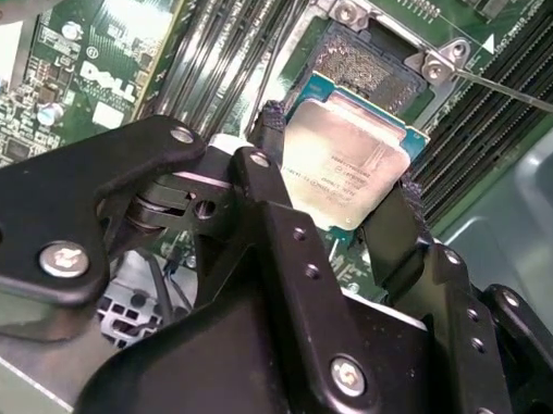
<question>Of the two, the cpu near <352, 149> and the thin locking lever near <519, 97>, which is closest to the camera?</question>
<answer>the cpu</answer>
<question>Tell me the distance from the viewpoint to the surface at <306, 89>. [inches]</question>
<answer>approx. 5 inches</answer>
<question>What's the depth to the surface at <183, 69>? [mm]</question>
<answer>approx. 194 millimeters</answer>
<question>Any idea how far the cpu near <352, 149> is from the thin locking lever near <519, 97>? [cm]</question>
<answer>approx. 10 centimeters</answer>
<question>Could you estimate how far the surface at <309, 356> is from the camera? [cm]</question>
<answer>approx. 6 centimeters</answer>
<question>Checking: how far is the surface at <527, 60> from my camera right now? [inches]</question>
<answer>approx. 7 inches</answer>
